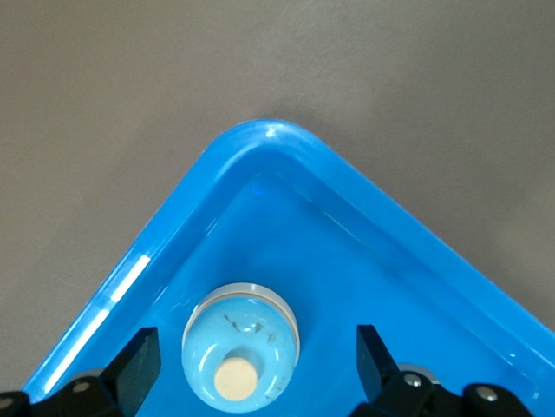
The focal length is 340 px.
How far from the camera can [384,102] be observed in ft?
0.622

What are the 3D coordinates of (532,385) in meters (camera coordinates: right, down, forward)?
(0.152, 0.105, 0.201)

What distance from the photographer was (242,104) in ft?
0.616

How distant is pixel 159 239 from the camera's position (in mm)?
159

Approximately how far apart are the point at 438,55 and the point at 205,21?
0.433 ft

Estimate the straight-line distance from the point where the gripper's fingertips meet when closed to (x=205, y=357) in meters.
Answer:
0.027

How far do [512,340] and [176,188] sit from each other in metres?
0.188

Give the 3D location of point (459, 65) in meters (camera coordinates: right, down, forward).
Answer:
(0.102, -0.082, 0.189)

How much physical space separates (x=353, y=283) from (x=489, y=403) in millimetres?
106

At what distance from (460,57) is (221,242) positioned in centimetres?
17.1

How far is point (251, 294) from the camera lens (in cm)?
17.7

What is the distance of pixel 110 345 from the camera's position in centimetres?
18.3

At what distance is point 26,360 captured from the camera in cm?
19.6

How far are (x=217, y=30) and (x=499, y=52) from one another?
15.9 centimetres

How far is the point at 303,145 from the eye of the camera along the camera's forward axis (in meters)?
0.158

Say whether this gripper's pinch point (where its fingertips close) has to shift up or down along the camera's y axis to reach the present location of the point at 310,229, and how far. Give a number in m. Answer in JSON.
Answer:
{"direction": "up", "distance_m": 0.048}

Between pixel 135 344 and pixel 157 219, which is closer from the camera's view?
pixel 135 344

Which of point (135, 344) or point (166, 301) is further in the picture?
point (166, 301)

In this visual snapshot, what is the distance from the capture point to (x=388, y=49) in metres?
0.187

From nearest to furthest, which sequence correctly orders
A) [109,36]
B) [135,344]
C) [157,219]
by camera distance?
[135,344]
[157,219]
[109,36]

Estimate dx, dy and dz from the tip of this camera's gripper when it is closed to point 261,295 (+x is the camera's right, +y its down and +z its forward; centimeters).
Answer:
(0.1, -1.4, 1.5)

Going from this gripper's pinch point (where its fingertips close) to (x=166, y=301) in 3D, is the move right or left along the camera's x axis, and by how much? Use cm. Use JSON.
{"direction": "left", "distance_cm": 5.4}

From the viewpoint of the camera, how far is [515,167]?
0.194m

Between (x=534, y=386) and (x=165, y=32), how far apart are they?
0.976 feet

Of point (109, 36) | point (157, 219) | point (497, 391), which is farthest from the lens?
point (109, 36)

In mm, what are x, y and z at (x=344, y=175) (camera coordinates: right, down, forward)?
(31, -16, 160)
